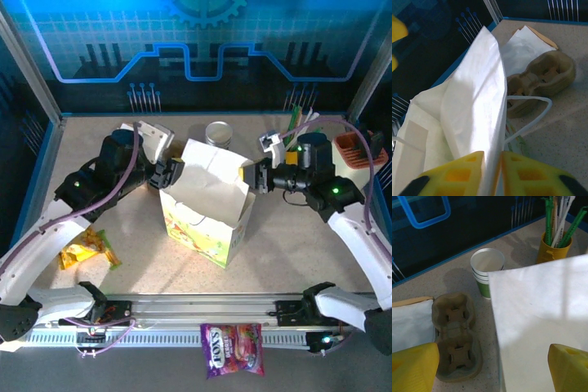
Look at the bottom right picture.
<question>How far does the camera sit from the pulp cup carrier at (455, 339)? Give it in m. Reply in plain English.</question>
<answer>Relative to the camera, the pulp cup carrier at (455, 339) sits at a depth of 0.369 m.</answer>
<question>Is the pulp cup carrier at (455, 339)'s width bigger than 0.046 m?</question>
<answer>Yes.</answer>
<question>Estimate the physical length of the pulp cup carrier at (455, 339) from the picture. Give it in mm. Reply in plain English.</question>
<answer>From one end to the other, the pulp cup carrier at (455, 339) is roughly 215 mm.</answer>
